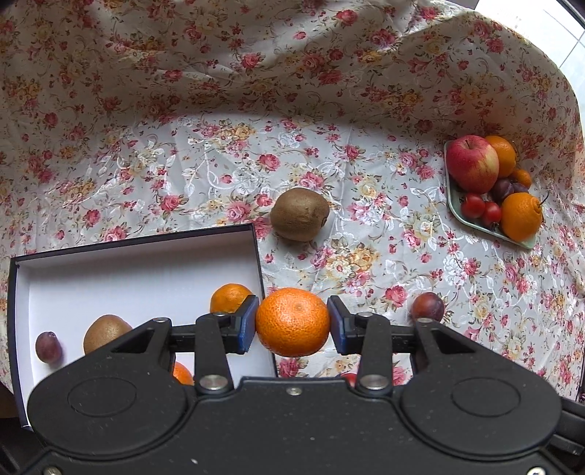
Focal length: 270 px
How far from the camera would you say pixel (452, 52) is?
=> 9.3 inches.
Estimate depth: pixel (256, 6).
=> 9.3 inches.
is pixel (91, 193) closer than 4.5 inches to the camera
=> No.
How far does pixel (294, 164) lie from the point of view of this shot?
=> 12.2 inches.
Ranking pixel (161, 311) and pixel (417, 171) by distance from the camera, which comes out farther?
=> Pixel (417, 171).
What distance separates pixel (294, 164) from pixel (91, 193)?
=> 10.4 inches.
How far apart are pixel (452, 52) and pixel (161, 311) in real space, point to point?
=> 17.4 inches.
